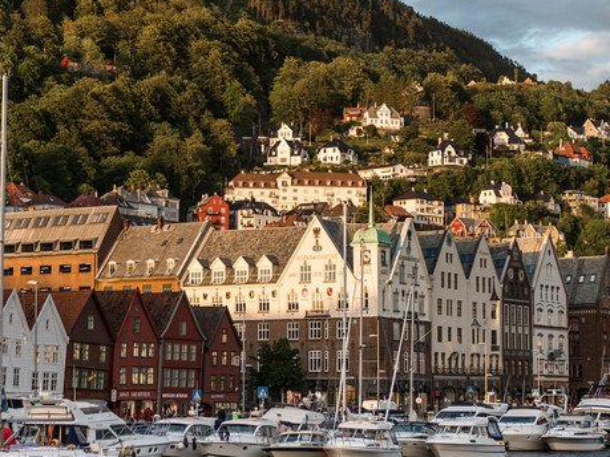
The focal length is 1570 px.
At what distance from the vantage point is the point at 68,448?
2660 inches

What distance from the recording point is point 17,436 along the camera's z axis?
72624 mm

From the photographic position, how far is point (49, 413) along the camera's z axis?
7306cm

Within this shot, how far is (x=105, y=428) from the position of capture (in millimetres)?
78362
